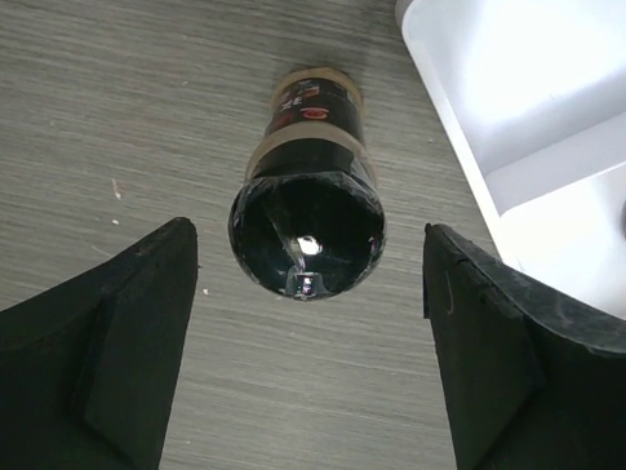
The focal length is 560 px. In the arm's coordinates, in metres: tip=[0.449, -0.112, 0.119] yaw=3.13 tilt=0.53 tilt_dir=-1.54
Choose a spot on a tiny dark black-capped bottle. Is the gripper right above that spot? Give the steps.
Tiny dark black-capped bottle: pixel (307, 218)
Going straight down, the gripper lands at: (307, 230)
Gap right in the picture ≈ 0.000 m
Gap up in the picture ≈ 0.007 m
Picture right, in the arm's axes = (cos(yaw), sin(yaw)) = (cos(3.13), sin(3.13)) = (-1.000, 0.012)
Picture up, in the arm's axes = (-sin(yaw), cos(yaw)) = (-0.012, -1.000)
Move = gap right * picture right + gap up * picture up = 0.000 * (-1.000, 0.012) + 0.007 * (-0.012, -1.000) = (0.000, -0.007) m
Goal = tip + move = (0.449, -0.112) + (0.000, -0.007) = (0.449, -0.119) m
Distance to move = sqrt(0.000^2 + (-0.007)^2) = 0.007 m
Lined up (within 0.02 m)? 0.007 < 0.02, so yes
